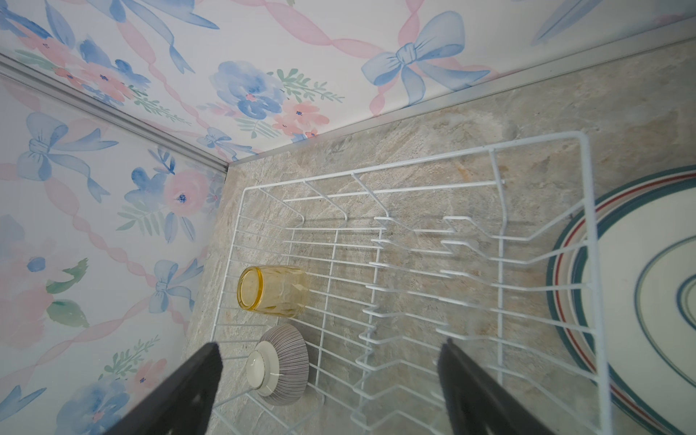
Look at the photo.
(1) Seen from the wrist camera, should the robot steer its gripper right or left to approach the yellow translucent tumbler at (x=273, y=292)?
Solution: left
(2) From the camera's perspective, should a hand pushing the yellow translucent tumbler at (x=273, y=292) sideways away from the gripper start on its right or left side?
Solution: right
